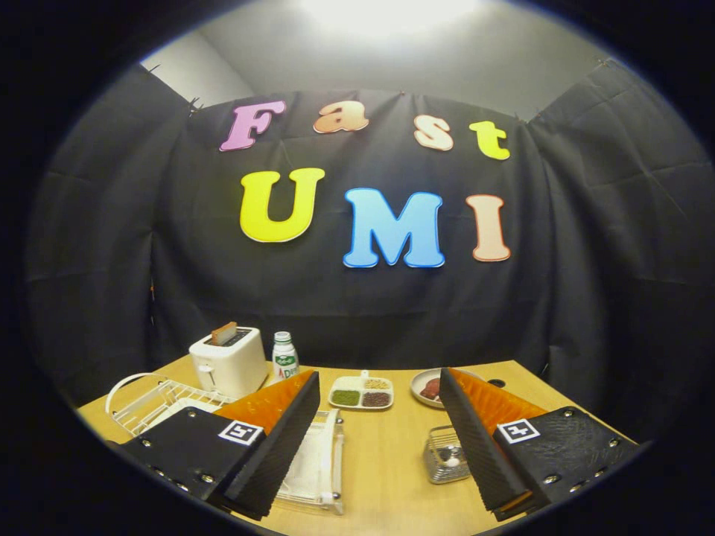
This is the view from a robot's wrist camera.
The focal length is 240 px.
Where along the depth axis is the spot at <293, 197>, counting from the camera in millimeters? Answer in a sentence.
It's roughly 767 millimetres from the lens.
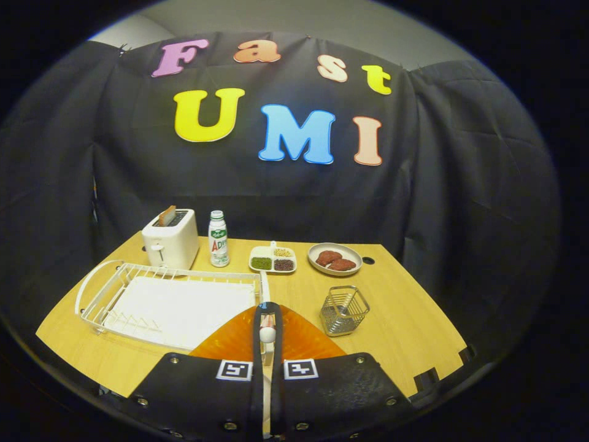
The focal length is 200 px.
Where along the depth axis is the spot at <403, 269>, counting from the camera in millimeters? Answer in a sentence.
It's roughly 636 millimetres from the lens.
